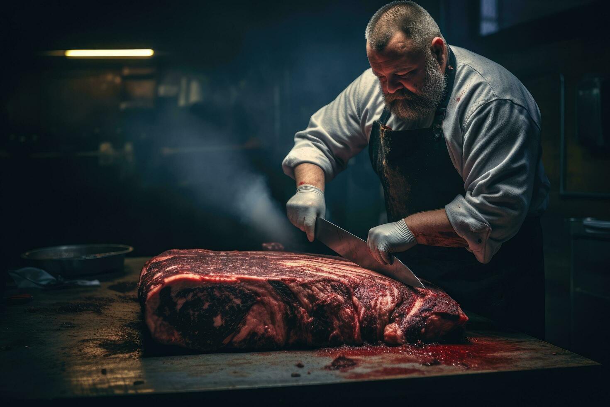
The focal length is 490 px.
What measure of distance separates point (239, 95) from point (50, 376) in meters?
3.79

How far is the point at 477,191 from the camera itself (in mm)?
2164

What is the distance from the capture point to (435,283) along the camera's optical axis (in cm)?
259

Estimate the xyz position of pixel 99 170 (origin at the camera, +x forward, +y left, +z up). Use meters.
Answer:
(4.93, 2.08, 0.33)

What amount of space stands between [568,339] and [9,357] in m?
3.95

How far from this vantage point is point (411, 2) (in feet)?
7.75

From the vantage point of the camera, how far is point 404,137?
2.51m

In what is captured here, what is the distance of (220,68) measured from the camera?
5.01m

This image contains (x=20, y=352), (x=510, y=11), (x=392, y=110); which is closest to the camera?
(x=20, y=352)

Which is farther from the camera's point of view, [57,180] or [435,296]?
[57,180]

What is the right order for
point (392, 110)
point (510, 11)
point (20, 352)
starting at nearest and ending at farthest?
point (20, 352), point (392, 110), point (510, 11)

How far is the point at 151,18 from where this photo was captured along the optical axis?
4.66 m

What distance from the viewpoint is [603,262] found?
3.54 meters

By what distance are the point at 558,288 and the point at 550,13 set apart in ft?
7.60

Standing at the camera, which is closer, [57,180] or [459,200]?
[459,200]

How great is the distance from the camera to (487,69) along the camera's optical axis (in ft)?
7.73

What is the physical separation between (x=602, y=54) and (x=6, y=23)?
5005 millimetres

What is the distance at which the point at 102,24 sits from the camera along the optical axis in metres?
4.61

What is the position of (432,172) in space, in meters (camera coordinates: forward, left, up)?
(2.48, -0.65, 0.16)

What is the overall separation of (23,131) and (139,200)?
4.21 ft

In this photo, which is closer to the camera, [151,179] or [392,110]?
[392,110]

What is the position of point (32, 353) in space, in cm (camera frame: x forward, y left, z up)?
(193, 108, -59)

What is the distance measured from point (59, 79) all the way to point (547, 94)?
4531 millimetres
